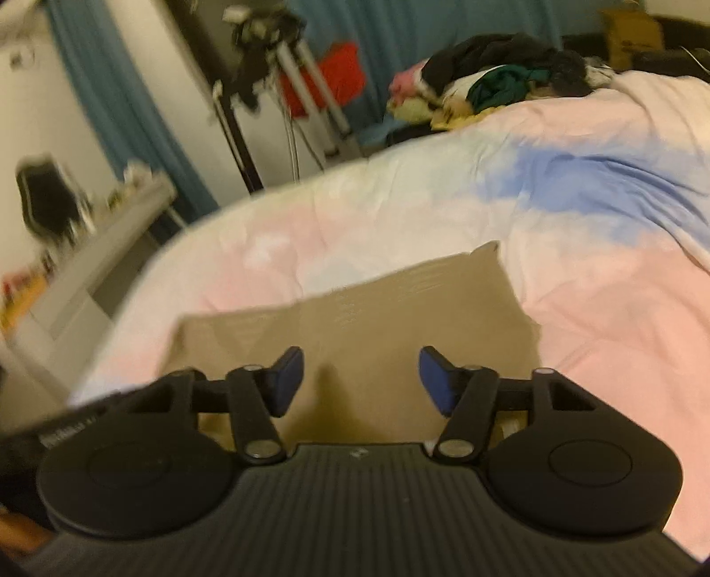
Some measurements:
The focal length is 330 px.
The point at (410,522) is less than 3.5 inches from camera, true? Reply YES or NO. YES
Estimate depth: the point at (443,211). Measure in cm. 32.6 centimetres
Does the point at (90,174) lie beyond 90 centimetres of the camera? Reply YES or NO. YES
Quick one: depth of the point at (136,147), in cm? 153.3 centimetres
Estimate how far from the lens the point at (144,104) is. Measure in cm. 139.6 centimetres
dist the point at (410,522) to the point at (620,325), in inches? 8.0 inches
